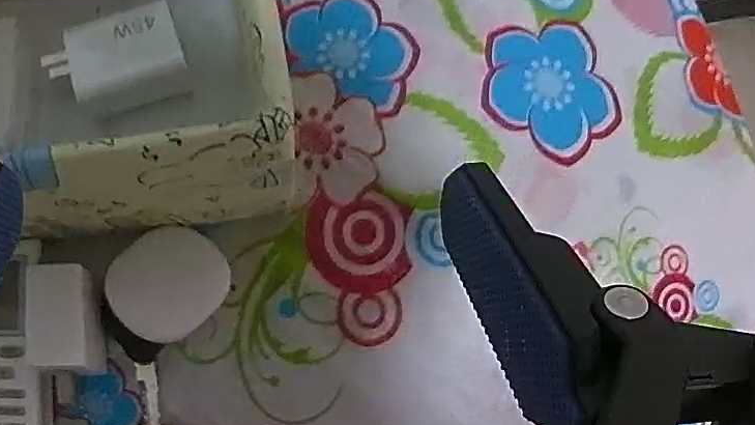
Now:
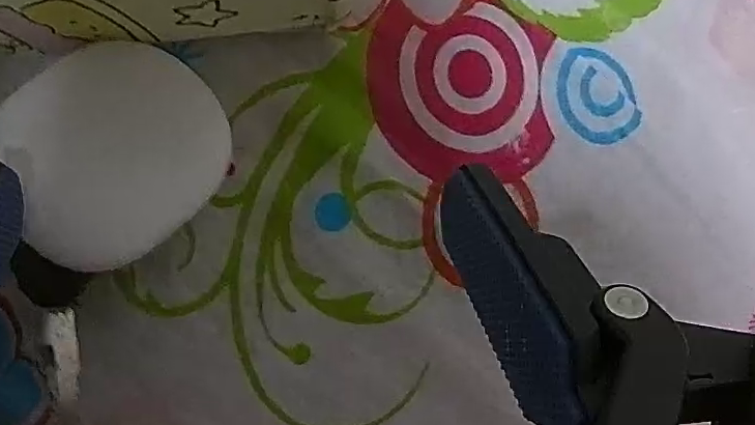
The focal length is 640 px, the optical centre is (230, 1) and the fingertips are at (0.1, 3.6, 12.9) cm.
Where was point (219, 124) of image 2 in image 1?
[224, 267]
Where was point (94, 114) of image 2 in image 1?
[163, 265]
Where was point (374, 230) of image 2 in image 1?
[310, 316]
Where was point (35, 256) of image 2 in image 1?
[132, 335]
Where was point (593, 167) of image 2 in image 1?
[437, 280]
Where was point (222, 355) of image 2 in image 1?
[233, 382]
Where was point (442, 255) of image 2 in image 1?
[347, 329]
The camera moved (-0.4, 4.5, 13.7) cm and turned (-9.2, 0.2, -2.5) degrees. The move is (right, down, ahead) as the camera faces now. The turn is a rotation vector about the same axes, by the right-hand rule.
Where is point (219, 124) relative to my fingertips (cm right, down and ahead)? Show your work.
In image 1: (224, 267)
Lens distortion: too large to triangulate
Estimated depth ≈ 13.9 cm
Right of the camera = (x − centre x) × depth ÷ focal length = (219 − 230) × 13.9 ÷ 640 = -0.2 cm
Down from the camera = (y − centre y) × depth ÷ focal length = (124 − 1) × 13.9 ÷ 640 = 2.7 cm
From the fingertips = (right, down, depth) − fingertips = (-0.2, 2.7, 13.9) − (0.1, 3.6, 12.9) = (-0.3, -0.9, 1.0) cm
Between the fingers? maybe
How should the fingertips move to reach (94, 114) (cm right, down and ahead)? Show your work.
In image 1: (163, 265)
Lens distortion: too large to triangulate
Estimated depth ≈ 13.5 cm
Right of the camera = (x − centre x) × depth ÷ focal length = (94 − 230) × 13.5 ÷ 640 = -2.9 cm
Down from the camera = (y − centre y) × depth ÷ focal length = (114 − 1) × 13.5 ÷ 640 = 2.4 cm
From the fingertips = (right, down, depth) − fingertips = (-2.9, 2.4, 13.5) − (0.1, 3.6, 12.9) = (-3.0, -1.2, 0.6) cm
Between the fingers? maybe
